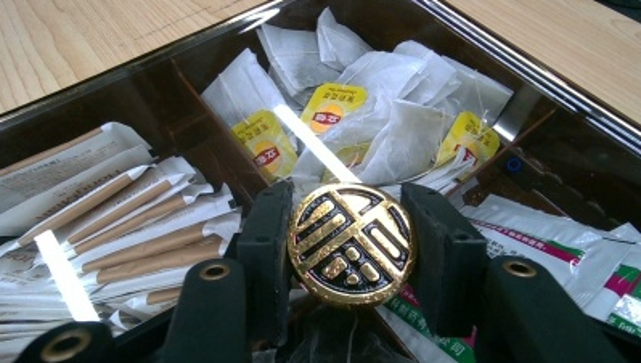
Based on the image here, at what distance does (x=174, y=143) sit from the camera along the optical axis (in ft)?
0.614

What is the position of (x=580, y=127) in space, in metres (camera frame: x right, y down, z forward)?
(0.112, -0.023, 0.151)

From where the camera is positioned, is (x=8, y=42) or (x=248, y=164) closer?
(x=248, y=164)

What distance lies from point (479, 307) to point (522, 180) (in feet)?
0.433

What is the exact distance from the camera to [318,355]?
0.333 feet

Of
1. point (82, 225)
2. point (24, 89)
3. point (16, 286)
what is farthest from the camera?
point (24, 89)

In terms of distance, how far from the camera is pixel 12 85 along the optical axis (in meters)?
0.226

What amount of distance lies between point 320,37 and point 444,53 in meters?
0.066

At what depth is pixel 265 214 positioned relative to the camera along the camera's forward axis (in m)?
0.084

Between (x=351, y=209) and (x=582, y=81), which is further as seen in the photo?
(x=582, y=81)

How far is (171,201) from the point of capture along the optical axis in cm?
14.4

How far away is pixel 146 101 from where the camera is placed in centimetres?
16.4

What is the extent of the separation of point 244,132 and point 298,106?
2.8cm

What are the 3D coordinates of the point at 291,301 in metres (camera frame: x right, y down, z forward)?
(-0.009, 0.038, 0.111)

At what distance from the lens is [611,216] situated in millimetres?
159

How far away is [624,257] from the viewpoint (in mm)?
129

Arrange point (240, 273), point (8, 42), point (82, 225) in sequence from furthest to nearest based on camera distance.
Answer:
point (8, 42) > point (82, 225) > point (240, 273)

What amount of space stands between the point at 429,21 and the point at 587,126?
8.9 cm

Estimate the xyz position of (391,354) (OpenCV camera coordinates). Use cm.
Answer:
(2.0, 5.0, 10.0)

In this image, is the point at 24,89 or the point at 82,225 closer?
the point at 82,225

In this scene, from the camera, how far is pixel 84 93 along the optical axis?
14.4 centimetres

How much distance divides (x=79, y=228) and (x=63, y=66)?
0.525ft

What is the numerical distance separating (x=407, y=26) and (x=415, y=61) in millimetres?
42
